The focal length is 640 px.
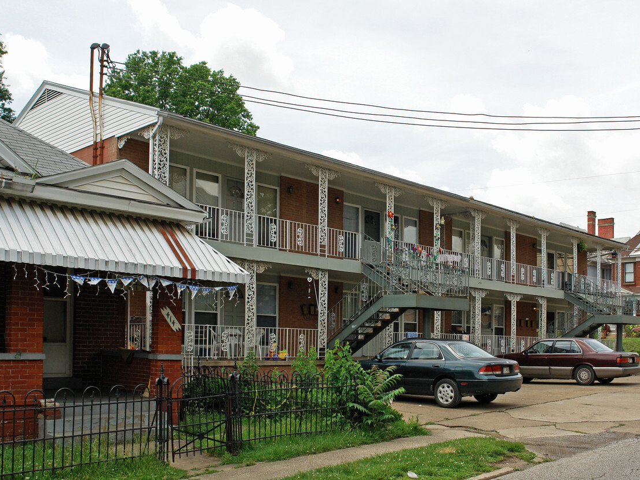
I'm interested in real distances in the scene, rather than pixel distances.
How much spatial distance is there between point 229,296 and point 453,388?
7302 mm

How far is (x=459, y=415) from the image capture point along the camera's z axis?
42.5ft

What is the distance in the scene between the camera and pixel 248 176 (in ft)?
55.0

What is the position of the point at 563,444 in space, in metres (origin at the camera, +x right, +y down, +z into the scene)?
(3.77, 3.17, 9.93)

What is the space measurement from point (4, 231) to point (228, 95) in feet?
95.4

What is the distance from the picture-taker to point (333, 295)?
21887mm

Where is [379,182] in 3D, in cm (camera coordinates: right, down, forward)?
(189, -184, 2042)

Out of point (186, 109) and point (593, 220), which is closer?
point (186, 109)

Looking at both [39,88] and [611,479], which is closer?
[611,479]

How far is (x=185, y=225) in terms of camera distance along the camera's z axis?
1243 cm

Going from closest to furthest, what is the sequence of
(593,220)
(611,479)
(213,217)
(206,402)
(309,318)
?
(611,479)
(206,402)
(213,217)
(309,318)
(593,220)

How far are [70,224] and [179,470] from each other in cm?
455

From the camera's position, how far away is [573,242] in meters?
30.7

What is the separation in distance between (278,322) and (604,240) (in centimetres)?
2044

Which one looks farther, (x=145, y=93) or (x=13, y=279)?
(x=145, y=93)

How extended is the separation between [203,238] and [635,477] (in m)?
11.0

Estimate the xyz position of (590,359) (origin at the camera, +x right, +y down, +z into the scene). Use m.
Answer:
(8.31, 3.66, 19.72)

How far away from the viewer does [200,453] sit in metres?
8.99

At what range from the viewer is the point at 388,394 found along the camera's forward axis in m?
10.4

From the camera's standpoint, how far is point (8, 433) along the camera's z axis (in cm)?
905

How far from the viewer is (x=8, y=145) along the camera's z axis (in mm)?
11624

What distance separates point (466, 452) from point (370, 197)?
588 inches

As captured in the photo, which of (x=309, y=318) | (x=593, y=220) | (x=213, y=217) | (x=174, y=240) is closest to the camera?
(x=174, y=240)
